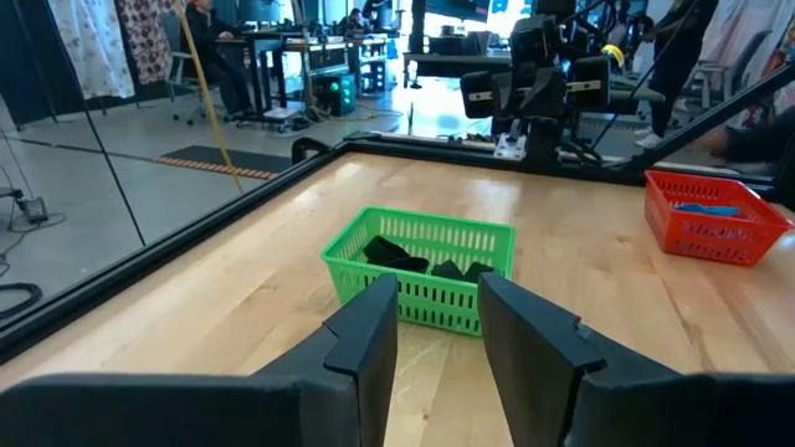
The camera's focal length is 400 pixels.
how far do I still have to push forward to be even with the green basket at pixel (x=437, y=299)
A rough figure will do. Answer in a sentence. Looking down the gripper's axis, the fingertips are behind the green basket by 18 centimetres.
